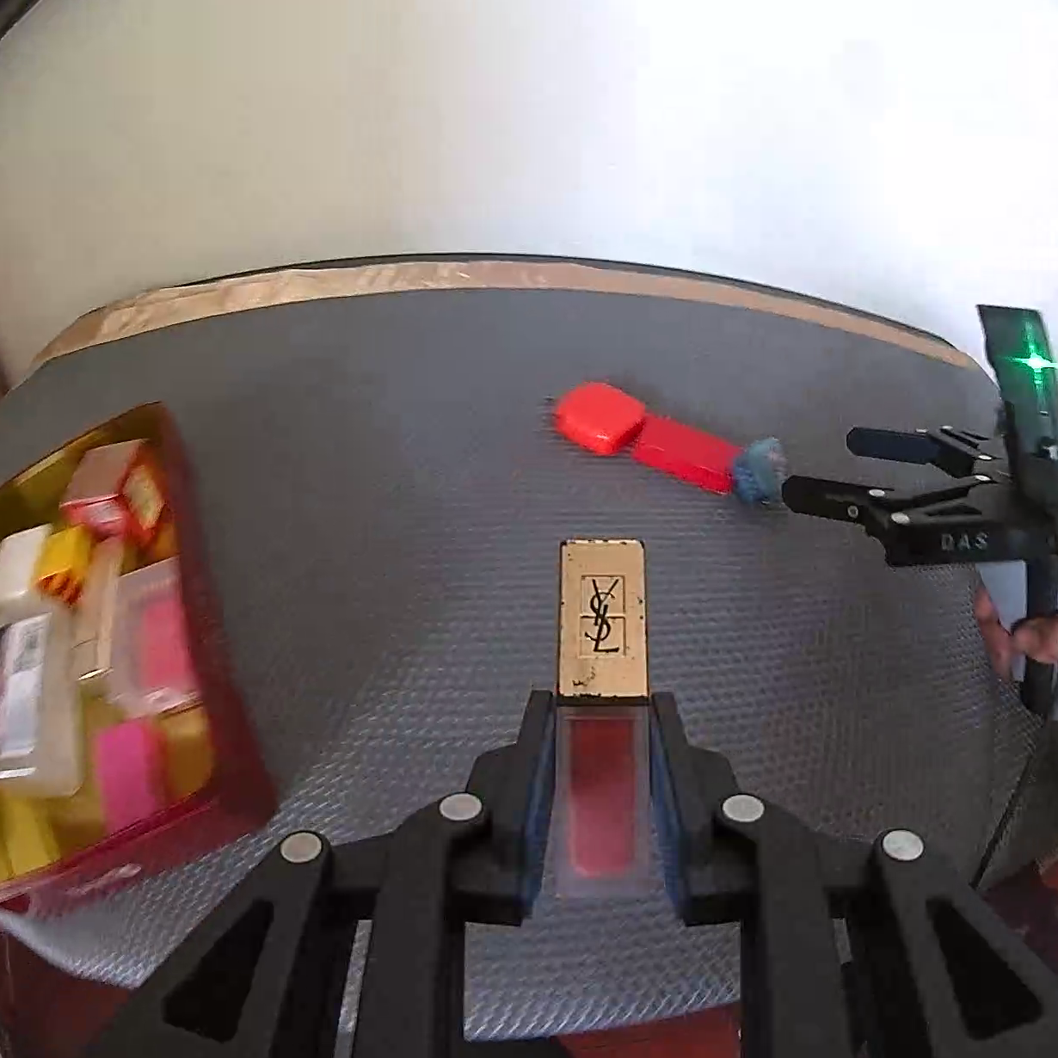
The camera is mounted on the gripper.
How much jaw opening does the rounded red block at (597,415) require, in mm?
About 47 mm across.

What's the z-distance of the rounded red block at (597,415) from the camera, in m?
That's 0.282 m.

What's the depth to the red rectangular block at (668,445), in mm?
The red rectangular block at (668,445) sits about 286 mm away.

